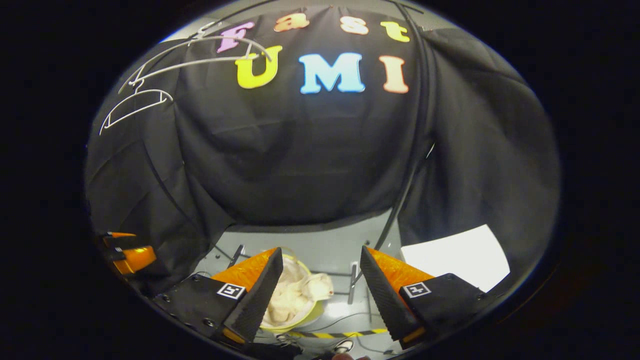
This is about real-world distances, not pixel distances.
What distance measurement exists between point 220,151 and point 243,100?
39.3 cm

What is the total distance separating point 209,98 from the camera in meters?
0.65

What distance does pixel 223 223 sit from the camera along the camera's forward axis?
3.784 feet

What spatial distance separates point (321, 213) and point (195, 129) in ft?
3.75

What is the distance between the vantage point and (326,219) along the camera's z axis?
1266 mm

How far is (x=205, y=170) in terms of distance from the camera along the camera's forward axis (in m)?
0.85

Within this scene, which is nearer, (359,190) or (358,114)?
(358,114)

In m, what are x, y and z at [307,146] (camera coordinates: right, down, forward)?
(-0.080, -0.244, 0.909)

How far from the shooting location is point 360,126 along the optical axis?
84.5cm

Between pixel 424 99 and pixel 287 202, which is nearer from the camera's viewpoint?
pixel 424 99

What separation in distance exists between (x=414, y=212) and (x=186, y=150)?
1.69 meters

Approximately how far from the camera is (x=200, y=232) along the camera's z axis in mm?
1022

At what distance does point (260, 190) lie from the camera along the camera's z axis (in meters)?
1.06

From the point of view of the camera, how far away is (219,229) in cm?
114.9

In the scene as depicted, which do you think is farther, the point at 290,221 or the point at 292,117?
the point at 290,221

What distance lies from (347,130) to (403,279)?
0.89 meters

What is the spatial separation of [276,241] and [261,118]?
3.358ft

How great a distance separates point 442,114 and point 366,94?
1.539 feet

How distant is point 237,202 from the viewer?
1064 millimetres

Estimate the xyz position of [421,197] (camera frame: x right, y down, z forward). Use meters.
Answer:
(0.735, 0.117, 1.015)

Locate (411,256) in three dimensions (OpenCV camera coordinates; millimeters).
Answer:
(278, 257, 393)
